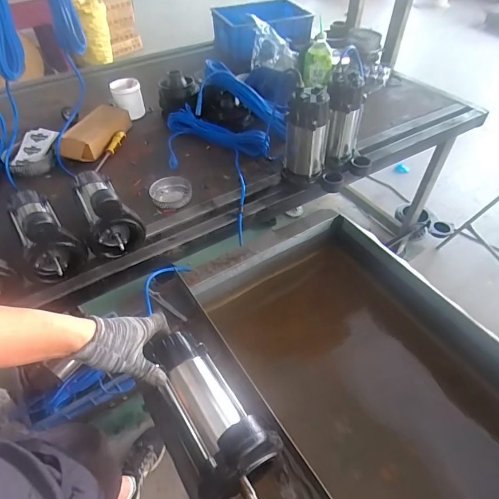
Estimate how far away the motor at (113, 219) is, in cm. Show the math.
Edges: (93, 170), (118, 257)
Real size ≈ 20.6 cm
Apparent size = √((118 - 93)² + (257 - 170)²) = 91 px
Focal length ≈ 360 px
Distance from the camera = focal length · real size / apparent size = 360 · 20.6 / 91 = 81.5 cm
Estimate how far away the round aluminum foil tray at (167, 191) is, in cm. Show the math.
Edges: (148, 193), (192, 193)
Real size ≈ 11.5 cm
Apparent size = 192 - 148 = 44 px
Distance from the camera = focal length · real size / apparent size = 360 · 11.5 / 44 = 94.1 cm
